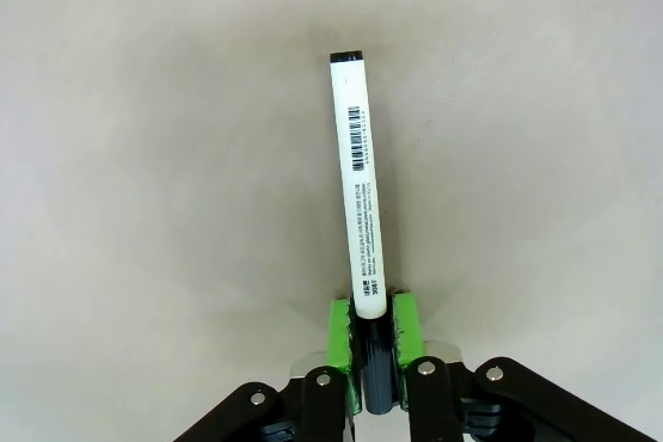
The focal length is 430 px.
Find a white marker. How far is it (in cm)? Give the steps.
Position in the image: (348, 68)
Edge pixels: (346, 53), (372, 318)
Size in pixels = √((372 − 346)² + (318 − 53)²) = 266 px
True size ≈ 8.2 cm
Distance from the camera = focal length × true size ÷ size in pixels = 430 × 8.2 ÷ 266 = 13.3 cm
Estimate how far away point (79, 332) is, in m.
0.170
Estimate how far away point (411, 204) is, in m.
0.144
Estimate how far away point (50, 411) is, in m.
0.192
